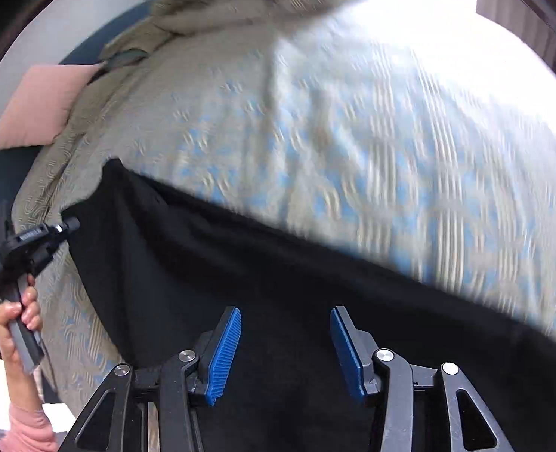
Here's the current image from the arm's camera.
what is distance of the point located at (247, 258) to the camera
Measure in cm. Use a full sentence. The camera is separated from the point located at (247, 258) by 19.4 cm.
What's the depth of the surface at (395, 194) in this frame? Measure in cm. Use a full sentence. The distance from the camera to the surface at (395, 194) is 18.4 cm.
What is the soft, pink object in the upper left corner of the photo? It is a pillow.
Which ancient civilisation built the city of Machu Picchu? The Inca civilisation
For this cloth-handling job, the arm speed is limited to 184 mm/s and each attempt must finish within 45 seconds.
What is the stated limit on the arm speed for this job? The arm speed is limited to 184 mm/s.
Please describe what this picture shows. A gripper with blue-tipped fingers is positioned above a piece of dark fabric spread over a patterned grey cover, while a person's hand holds another device at the left edge.
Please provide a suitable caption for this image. Dark fabric lies across a patterned cover beneath a gripper.
